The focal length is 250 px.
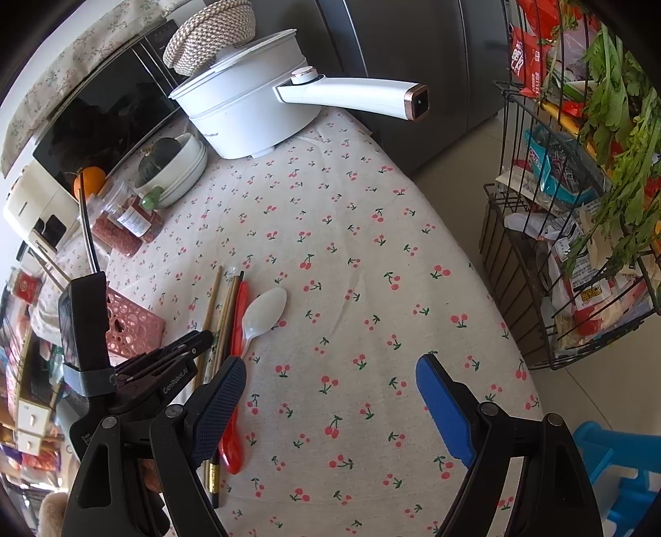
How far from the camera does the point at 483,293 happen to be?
18.3 cm

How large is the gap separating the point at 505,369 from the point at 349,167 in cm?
28.0

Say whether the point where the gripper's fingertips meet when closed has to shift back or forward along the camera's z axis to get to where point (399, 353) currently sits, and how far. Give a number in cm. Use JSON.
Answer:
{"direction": "forward", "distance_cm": 5.4}

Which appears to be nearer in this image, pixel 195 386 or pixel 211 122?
pixel 195 386

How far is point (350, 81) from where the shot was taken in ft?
0.69

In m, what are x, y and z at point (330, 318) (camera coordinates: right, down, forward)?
(-0.002, 0.023, 0.215)

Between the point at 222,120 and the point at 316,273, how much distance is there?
28.1 centimetres

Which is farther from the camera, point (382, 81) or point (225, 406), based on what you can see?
point (382, 81)

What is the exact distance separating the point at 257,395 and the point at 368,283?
5.45 inches

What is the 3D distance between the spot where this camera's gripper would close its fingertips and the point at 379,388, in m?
0.07

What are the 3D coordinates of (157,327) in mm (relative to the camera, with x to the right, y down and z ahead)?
(-221, 46, 265)

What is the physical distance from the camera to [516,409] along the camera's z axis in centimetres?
13.5

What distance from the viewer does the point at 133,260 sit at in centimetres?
36.9

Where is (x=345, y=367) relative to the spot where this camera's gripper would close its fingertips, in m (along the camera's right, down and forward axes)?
(0.009, 0.023, 0.063)

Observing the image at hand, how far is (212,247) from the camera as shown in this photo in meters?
0.31

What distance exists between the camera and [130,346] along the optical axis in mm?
217

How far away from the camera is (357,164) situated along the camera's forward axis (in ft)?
0.96

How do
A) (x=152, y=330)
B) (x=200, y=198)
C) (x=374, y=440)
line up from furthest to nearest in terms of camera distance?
1. (x=200, y=198)
2. (x=152, y=330)
3. (x=374, y=440)

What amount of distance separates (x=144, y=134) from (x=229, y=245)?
457 mm

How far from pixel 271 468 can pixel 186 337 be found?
150mm

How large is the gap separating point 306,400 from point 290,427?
0.088ft

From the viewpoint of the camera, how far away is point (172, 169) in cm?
33.6

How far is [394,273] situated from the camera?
0.703 feet

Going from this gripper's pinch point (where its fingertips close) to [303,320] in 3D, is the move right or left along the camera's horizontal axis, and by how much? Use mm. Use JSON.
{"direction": "left", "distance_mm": 27}

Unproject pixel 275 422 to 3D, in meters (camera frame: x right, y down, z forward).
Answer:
(-0.047, 0.109, 0.187)

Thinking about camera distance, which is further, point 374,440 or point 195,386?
point 195,386

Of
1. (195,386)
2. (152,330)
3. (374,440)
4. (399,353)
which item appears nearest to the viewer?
(374,440)
